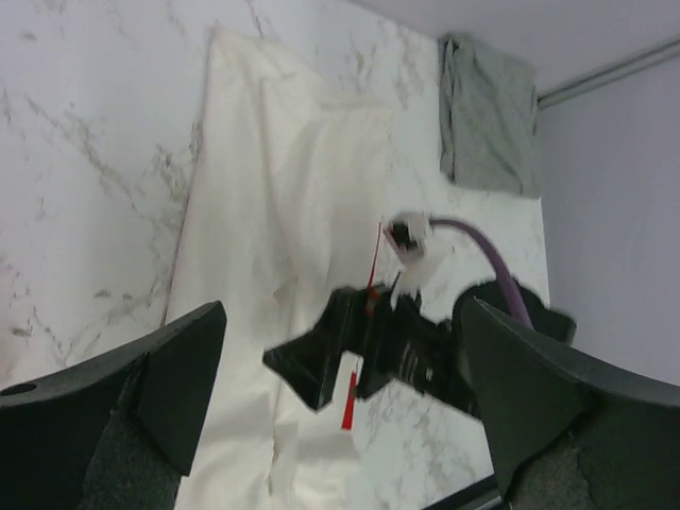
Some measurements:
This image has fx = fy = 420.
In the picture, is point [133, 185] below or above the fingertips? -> Above
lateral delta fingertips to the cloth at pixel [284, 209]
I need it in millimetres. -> Left: 69 millimetres
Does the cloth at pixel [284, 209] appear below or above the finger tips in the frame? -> Above
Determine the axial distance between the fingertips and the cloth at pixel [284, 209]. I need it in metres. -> About 0.267 metres
